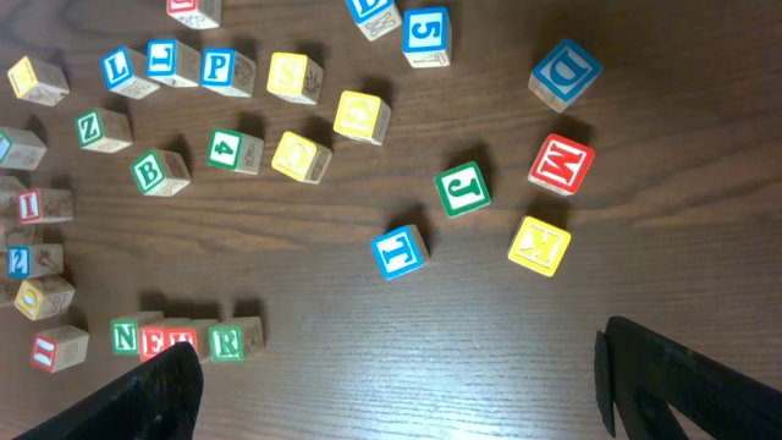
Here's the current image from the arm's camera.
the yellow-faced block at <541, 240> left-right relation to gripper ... Right
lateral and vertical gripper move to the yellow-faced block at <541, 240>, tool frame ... Right 9.7 cm / down 4.5 cm
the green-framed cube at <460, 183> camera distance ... 26.4 cm
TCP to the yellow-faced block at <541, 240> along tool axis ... 15.1 cm
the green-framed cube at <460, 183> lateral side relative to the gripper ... Right
